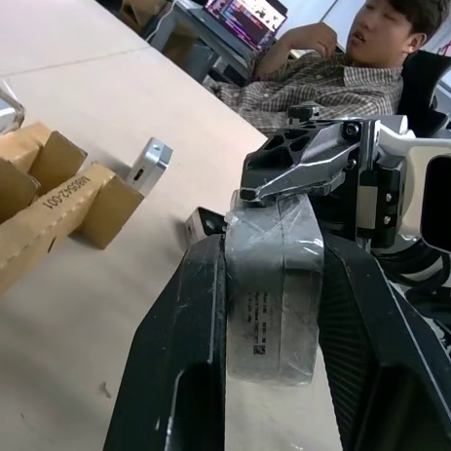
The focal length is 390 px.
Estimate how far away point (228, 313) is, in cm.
8.9
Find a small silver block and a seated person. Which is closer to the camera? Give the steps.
Small silver block: pixel (150, 163), depth ≈ 30.8 cm
Seated person: pixel (348, 61), depth ≈ 95.6 cm
Depths: 30.8 < 95.6
Closer to the camera: small silver block
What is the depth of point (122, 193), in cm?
24.4
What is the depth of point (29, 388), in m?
0.167
